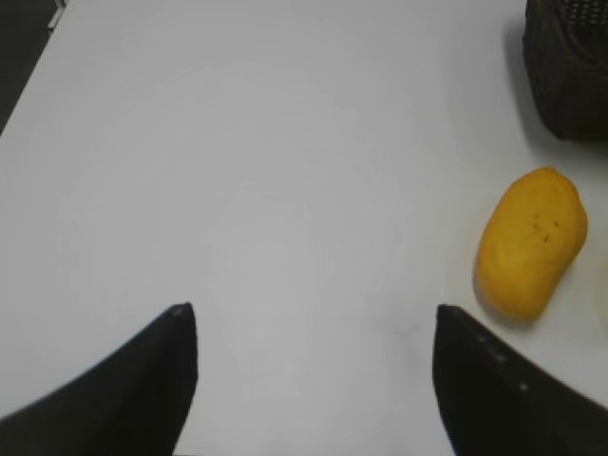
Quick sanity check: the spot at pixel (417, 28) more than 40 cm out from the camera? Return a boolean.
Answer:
True
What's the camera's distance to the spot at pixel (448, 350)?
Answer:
11 cm.
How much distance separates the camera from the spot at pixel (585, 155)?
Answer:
44 cm.
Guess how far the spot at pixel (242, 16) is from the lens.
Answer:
56 cm.
